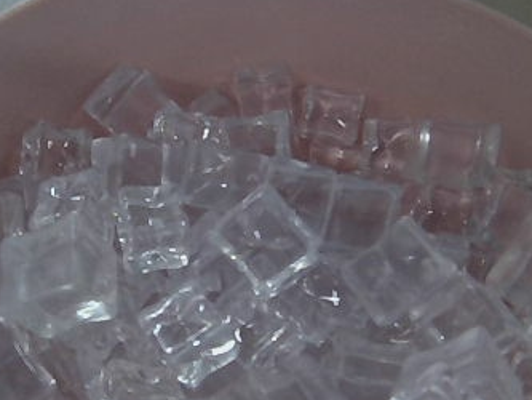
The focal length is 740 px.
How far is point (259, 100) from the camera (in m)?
0.260
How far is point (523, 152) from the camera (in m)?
0.230
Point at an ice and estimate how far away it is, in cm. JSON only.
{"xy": [59, 288], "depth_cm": 18.4}
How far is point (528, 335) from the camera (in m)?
0.196
